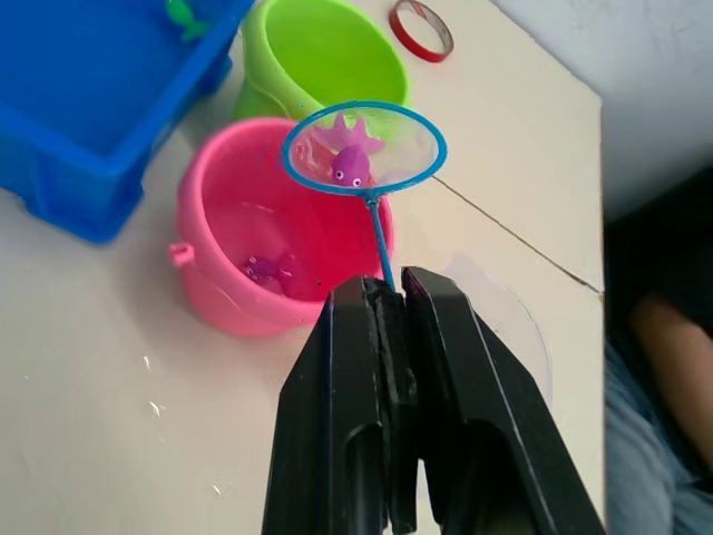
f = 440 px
What's the z-distance of the pink fish at (351, 166) from the camera?
Answer: About 209 millimetres.
Camera-to-surface at (117, 356) range?
Answer: About 245 millimetres.
what is distance of the surface at (64, 293) to the camera
Answer: About 243 millimetres.
Which object has the greater depth, the surface at (311, 156) or the surface at (457, 196)?
Answer: The surface at (457, 196).
Let me know how far beyond the surface at (450, 263) the surface at (538, 47) sits along the viewing direction.
Answer: About 319 millimetres.
